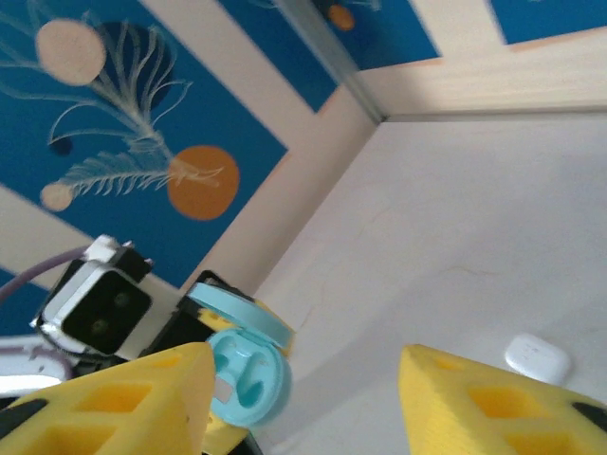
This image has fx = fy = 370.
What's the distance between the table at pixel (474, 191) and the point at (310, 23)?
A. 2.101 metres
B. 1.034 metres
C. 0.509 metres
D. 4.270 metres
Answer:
C
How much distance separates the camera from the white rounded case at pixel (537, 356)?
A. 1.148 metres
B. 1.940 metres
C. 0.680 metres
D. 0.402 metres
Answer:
D
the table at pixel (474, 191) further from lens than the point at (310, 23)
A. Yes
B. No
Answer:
B
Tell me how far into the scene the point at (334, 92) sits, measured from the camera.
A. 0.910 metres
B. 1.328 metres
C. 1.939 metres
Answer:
A
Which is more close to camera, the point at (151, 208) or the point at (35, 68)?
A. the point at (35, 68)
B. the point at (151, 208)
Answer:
A
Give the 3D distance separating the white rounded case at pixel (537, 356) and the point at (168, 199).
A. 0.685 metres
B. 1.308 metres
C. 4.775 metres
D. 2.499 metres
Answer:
A
